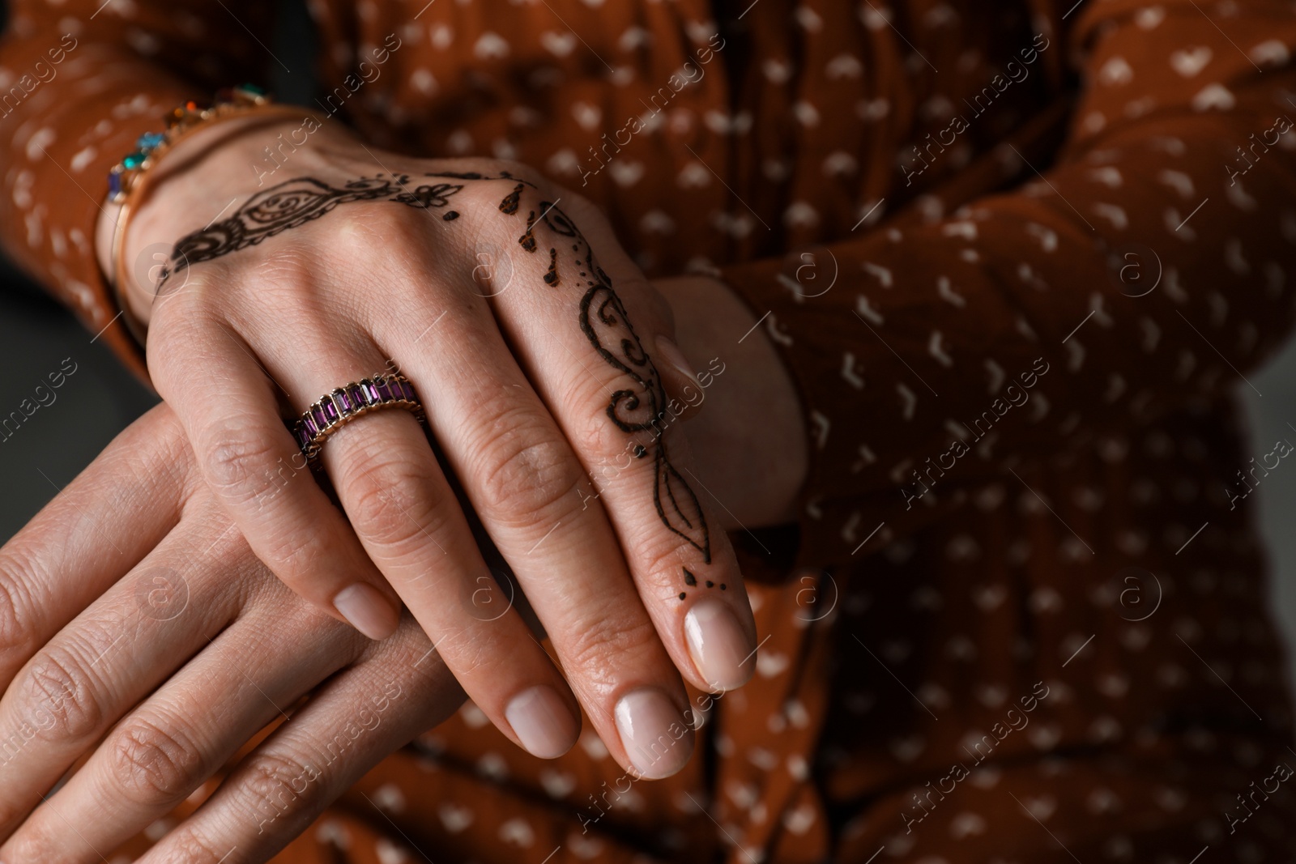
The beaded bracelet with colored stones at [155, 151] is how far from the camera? 10.7 in
